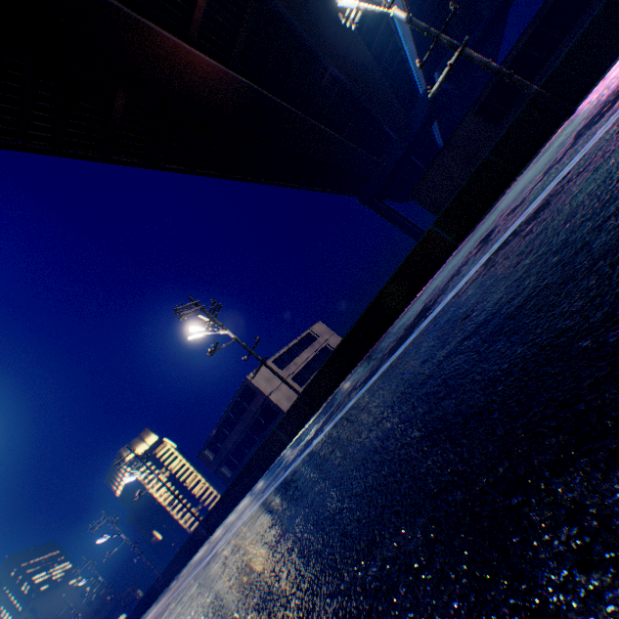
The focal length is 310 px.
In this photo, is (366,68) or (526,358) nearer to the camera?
(526,358)

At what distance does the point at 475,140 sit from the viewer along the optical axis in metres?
19.3

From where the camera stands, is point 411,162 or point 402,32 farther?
point 411,162

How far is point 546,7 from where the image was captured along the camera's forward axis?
652 inches

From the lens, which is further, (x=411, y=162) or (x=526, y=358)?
(x=411, y=162)

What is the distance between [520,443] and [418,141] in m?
50.1

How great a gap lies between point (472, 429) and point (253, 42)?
20514 mm

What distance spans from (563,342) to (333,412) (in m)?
7.85

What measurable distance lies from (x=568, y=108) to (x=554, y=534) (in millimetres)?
12918

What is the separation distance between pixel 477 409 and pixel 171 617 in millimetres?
10451

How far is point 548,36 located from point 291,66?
14.4 m

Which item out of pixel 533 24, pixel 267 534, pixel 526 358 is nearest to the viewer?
pixel 526 358

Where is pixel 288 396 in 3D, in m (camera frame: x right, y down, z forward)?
(-2.17, 9.37, 33.49)

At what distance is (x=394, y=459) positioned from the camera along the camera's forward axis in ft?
7.52

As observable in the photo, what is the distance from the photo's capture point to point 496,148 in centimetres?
1065

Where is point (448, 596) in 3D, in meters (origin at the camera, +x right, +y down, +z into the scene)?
(0.46, 0.95, 1.02)

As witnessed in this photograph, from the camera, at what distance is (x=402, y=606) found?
1169mm

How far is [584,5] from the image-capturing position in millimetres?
16484

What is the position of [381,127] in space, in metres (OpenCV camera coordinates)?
(8.44, -21.08, 36.42)

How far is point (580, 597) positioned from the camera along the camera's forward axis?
0.70m

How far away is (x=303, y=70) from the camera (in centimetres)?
2005

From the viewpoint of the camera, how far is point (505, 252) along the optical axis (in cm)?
399

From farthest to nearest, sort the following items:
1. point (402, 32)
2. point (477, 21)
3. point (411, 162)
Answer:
point (411, 162)
point (477, 21)
point (402, 32)
